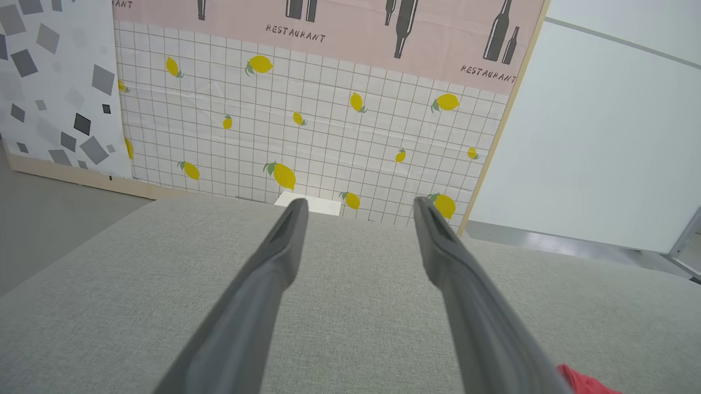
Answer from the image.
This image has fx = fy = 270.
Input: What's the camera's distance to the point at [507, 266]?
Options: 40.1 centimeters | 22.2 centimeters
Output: 40.1 centimeters
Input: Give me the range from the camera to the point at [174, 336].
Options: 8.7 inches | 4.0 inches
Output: 8.7 inches
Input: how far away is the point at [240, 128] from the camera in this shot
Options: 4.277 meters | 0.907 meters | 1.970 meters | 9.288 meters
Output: 0.907 meters
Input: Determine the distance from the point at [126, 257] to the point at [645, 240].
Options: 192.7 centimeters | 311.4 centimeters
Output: 192.7 centimeters
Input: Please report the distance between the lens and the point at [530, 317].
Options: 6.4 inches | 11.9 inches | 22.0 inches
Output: 11.9 inches
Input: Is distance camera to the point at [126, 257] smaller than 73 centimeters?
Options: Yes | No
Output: Yes
